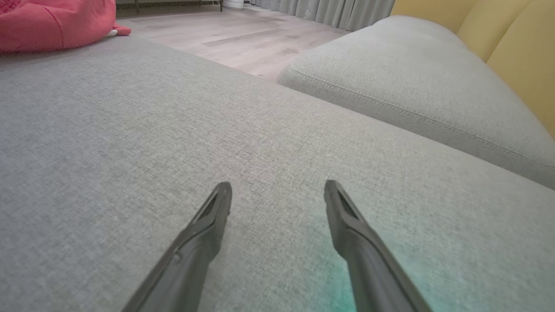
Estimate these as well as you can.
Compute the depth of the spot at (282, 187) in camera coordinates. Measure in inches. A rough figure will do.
Its depth is about 5 in.
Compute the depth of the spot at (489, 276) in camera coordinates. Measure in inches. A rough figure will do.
Its depth is about 4 in.
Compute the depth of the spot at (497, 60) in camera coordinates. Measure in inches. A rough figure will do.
Its depth is about 39 in.
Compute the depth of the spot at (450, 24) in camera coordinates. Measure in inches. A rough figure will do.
Its depth is about 81 in.
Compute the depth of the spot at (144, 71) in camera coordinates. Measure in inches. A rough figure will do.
Its depth is about 9 in.
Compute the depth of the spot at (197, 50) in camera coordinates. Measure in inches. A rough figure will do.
Its depth is about 60 in.
